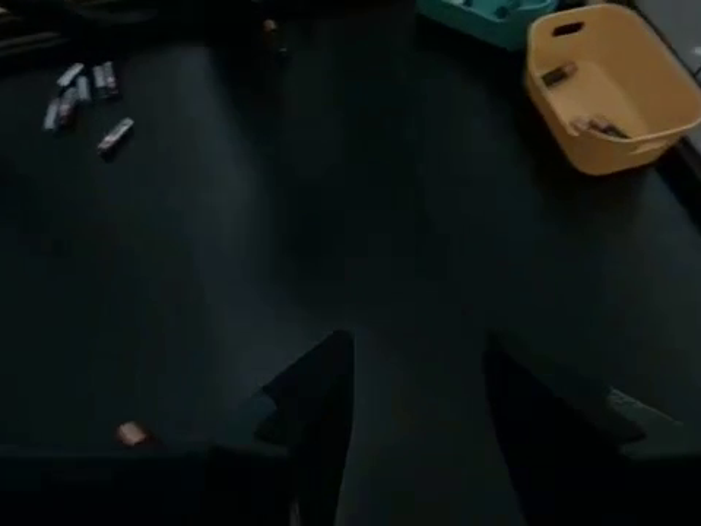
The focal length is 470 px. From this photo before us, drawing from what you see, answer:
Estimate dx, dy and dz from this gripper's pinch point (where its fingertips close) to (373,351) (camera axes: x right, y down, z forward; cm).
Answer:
(0.2, 4.7, 24.6)

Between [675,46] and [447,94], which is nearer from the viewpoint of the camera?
[447,94]

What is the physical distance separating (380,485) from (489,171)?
10.88 inches

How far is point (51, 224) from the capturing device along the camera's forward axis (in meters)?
0.423

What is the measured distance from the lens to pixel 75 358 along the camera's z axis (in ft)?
1.199

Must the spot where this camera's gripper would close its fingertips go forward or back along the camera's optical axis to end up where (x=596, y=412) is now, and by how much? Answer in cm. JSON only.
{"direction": "back", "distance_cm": 4.4}

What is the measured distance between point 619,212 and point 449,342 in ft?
0.633

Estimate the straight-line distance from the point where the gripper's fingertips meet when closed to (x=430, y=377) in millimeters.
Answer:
246

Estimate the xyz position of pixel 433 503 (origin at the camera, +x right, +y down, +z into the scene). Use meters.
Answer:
(0.054, 0.157, 0.306)

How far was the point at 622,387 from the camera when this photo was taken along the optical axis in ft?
1.082

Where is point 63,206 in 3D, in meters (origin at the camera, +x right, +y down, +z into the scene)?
(-0.256, -0.050, 0.431)

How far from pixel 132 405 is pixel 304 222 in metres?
0.192

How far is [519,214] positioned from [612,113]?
5.87 inches

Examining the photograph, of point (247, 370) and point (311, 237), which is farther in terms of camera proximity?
point (311, 237)

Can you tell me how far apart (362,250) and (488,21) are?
0.275 meters

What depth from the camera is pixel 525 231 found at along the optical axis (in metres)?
0.393

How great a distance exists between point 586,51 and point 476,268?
0.851 ft

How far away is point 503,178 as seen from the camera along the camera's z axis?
418 millimetres

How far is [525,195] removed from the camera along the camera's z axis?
40.9 cm

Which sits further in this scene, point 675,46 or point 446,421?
point 675,46

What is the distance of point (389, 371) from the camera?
0.347m

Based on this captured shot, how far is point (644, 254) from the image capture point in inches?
14.81

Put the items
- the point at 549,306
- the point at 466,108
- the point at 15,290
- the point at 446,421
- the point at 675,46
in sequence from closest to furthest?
1. the point at 446,421
2. the point at 549,306
3. the point at 15,290
4. the point at 466,108
5. the point at 675,46

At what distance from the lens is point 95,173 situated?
447mm

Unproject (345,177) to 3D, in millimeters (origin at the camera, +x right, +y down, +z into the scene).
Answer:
(-4, -77, 428)

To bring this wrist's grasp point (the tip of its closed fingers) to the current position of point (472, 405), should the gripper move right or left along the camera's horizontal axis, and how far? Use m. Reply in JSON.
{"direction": "right", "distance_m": 0.071}

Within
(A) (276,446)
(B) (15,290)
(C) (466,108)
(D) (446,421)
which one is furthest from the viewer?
(C) (466,108)
